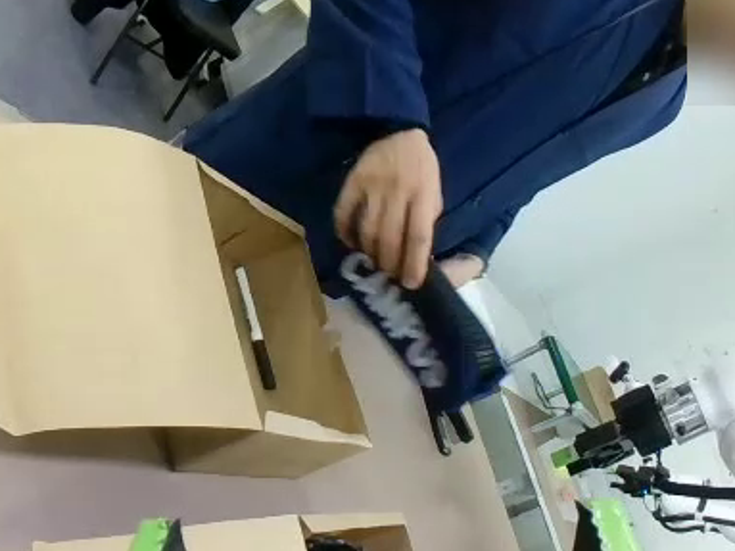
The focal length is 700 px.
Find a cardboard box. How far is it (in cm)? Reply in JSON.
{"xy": [114, 239], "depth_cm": 44.5}
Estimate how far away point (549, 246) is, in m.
3.52
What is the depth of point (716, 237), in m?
3.42
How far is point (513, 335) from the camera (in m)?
2.24
